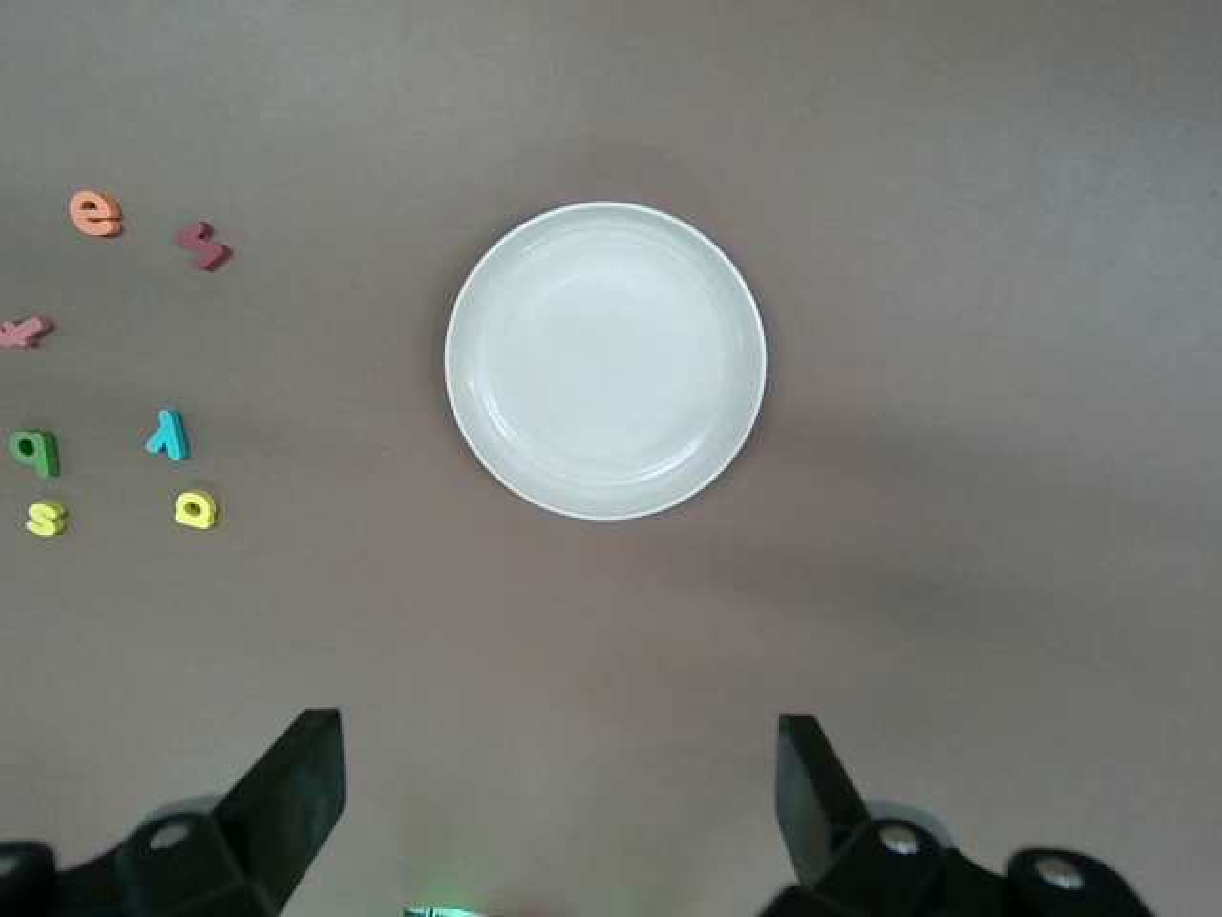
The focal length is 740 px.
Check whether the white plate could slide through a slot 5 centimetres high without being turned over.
yes
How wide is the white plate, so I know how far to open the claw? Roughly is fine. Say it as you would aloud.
twenty centimetres
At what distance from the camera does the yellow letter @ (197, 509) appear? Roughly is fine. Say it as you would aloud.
fifty-two centimetres
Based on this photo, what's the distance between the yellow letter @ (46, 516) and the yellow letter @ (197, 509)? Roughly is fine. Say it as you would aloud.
ten centimetres
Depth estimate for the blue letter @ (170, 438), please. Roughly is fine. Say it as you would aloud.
forty-nine centimetres
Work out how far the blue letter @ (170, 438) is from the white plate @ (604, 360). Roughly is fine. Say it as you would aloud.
thirty centimetres
